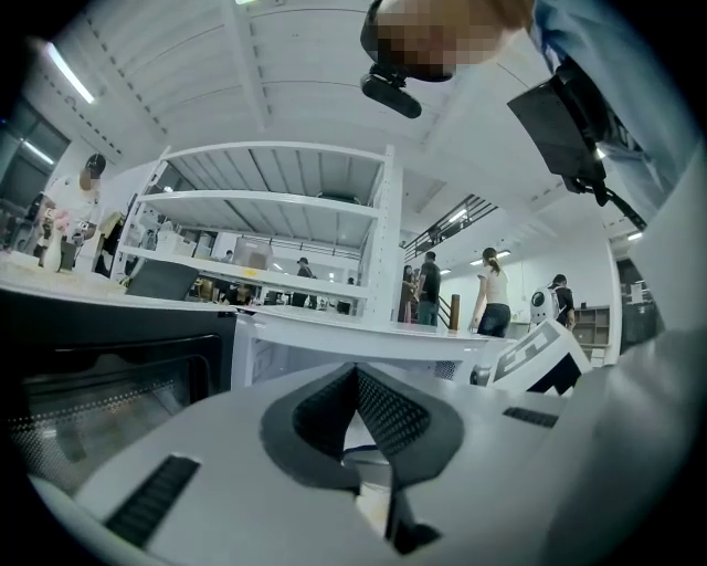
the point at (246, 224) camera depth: 113cm
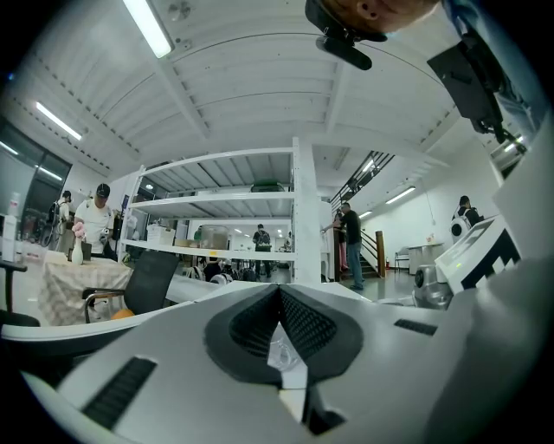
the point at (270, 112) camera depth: 151cm
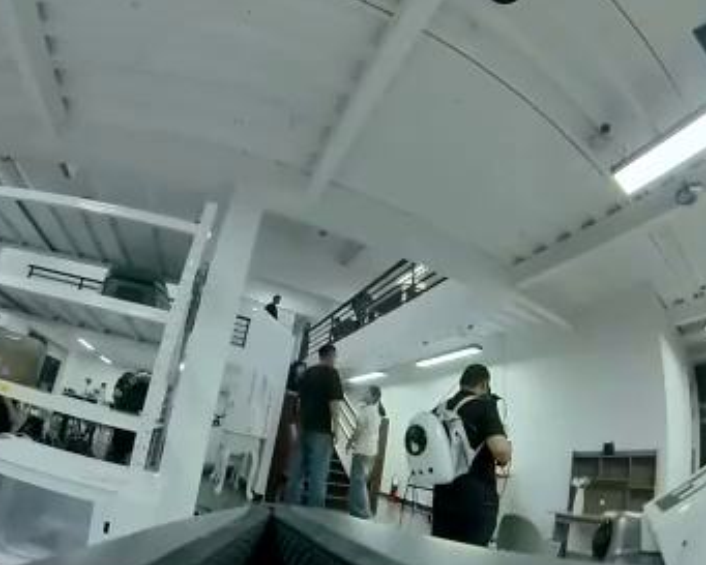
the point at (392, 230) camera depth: 245cm
